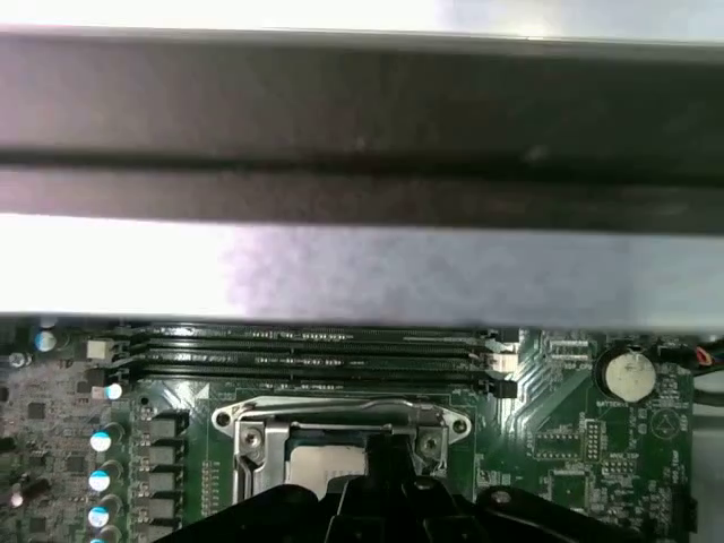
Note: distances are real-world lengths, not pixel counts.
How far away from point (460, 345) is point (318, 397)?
0.197ft

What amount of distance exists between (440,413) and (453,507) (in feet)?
0.251

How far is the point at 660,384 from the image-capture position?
18.2cm

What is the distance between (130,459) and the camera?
0.178 metres

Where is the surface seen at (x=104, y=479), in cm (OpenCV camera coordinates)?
(-9.8, 7.7, 16.9)

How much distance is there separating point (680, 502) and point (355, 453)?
13.6 cm

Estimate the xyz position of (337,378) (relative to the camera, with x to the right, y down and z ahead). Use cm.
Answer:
(-0.9, 4.0, 17.8)

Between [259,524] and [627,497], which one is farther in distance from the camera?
[627,497]

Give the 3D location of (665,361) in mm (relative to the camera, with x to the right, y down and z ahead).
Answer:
(125, 34, 182)

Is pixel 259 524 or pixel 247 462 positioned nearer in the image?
pixel 259 524

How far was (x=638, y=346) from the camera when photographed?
0.179m

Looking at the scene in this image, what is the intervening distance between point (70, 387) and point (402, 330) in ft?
0.443

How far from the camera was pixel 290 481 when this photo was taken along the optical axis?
0.565ft

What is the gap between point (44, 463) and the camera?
0.178 meters

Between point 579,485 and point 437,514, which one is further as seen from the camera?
point 579,485

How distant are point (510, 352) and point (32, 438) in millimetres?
191

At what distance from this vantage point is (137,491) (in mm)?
178

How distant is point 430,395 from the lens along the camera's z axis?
0.179m

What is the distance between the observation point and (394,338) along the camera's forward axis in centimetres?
17.8

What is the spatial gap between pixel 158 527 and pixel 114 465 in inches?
1.18

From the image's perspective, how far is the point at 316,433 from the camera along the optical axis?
17.5 cm
